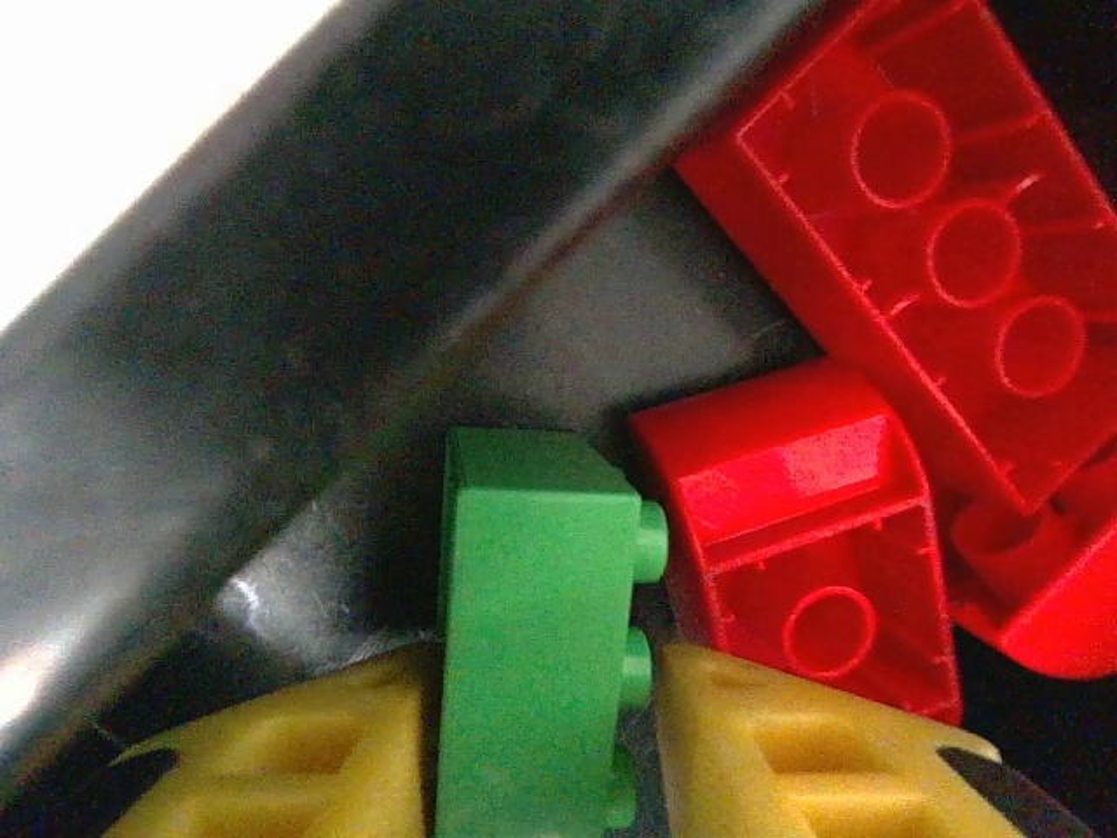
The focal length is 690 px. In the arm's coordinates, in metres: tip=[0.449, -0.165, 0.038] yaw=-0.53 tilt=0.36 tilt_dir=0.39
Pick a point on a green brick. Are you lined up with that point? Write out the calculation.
Green brick: pixel (522, 561)
Where the gripper would land: (554, 680)
Offset right in the picture: about -0.007 m
Offset up in the picture: about 0.026 m
Picture right, in the arm's axes = (cos(yaw), sin(yaw)) = (cos(-0.53), sin(-0.53)) = (0.863, -0.506)
Picture up, in the arm's axes = (-sin(yaw), cos(yaw)) = (0.506, 0.863)
Move = offset right * picture right + offset up * picture up = -0.007 * (0.863, -0.506) + 0.026 * (0.506, 0.863) = (0.007, 0.026) m
Target = tip + move = (0.449, -0.165) + (0.007, 0.026) = (0.456, -0.139) m
Distance to move = sqrt(0.007^2 + 0.026^2) = 0.027 m
Lined up (within 0.02 m)? 0.027 >= 0.02, so no
